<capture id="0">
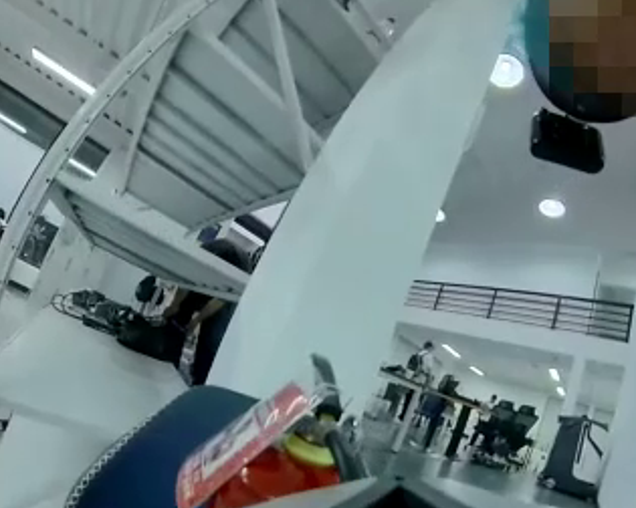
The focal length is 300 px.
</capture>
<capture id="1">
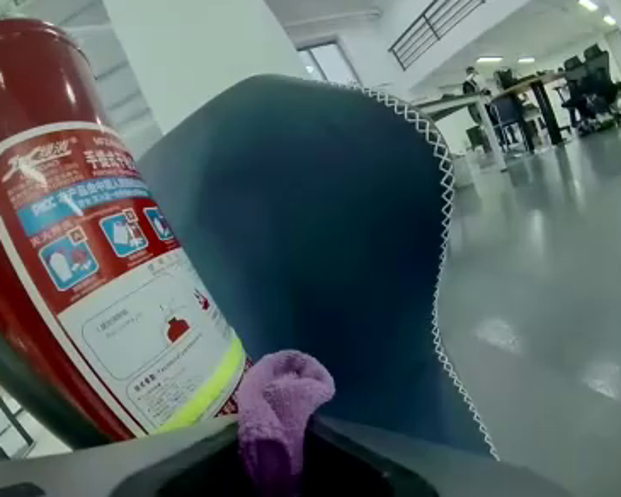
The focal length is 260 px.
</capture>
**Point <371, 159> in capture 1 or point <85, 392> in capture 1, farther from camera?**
Point <371, 159> in capture 1 lies farther out.

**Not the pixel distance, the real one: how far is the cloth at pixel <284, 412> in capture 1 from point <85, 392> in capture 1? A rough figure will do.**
Around 3 inches, point to point.

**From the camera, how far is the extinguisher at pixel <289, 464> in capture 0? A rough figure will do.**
It's about 7 inches away.

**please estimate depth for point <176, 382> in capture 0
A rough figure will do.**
Close to 39 inches.

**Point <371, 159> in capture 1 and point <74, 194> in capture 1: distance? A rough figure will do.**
Approximately 8 inches.

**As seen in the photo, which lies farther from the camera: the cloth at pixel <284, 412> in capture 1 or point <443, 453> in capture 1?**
The cloth at pixel <284, 412> in capture 1 is further away.

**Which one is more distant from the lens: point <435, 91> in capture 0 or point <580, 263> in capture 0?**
I think point <580, 263> in capture 0.

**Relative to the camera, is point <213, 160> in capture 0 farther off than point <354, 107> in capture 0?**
Yes.

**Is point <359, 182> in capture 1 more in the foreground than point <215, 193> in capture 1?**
Yes.

